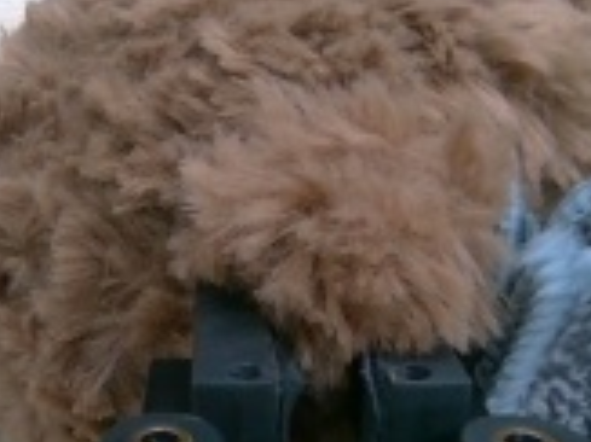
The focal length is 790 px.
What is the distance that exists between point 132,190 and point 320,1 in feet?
0.122

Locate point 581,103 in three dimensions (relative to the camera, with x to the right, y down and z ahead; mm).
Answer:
(37, -15, 108)

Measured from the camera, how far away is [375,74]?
0.337 feet

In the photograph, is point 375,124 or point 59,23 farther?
point 59,23

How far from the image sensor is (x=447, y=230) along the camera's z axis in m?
0.092

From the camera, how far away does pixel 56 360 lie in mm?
112

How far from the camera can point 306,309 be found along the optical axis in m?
0.085

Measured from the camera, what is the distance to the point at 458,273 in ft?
0.296

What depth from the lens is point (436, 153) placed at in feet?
0.318

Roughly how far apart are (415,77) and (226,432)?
0.053 meters

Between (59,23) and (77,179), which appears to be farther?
(59,23)

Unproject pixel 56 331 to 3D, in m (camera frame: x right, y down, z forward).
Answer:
(-0.034, 0.016, 0.109)

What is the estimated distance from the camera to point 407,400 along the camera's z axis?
79 millimetres

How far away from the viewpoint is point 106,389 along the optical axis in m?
0.111

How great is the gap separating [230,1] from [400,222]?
1.76 inches

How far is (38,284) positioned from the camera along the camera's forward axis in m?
0.112

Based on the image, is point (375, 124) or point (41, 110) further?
point (41, 110)

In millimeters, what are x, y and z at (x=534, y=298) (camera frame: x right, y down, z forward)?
(29, 10, 100)

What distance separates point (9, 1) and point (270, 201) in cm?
25.8

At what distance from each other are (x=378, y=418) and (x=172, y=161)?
0.041m
